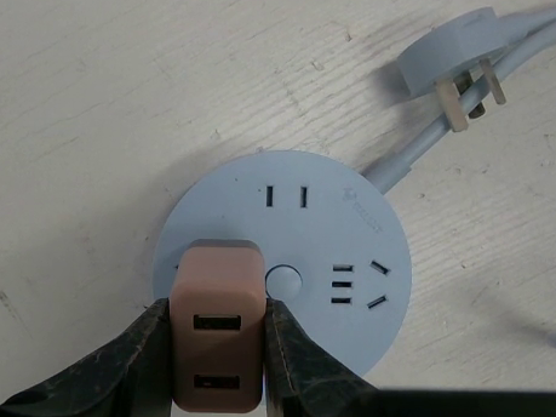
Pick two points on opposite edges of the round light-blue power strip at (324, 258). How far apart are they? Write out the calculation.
Physical span ≈ 9.6 cm
Edges: (179, 203), (409, 291)
Span in pixels = √((409 - 179)² + (291 - 203)²) = 246 px
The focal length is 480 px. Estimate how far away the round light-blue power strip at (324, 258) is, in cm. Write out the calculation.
Depth = focal length · physical span / span in pixels = 480 · 9.6 / 246 = 18.7 cm
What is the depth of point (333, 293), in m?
0.184
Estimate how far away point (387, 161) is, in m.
0.201
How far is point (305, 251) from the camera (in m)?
0.180
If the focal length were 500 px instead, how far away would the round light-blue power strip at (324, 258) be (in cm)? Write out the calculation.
Depth = focal length · physical span / span in pixels = 500 · 9.6 / 246 = 19.5 cm
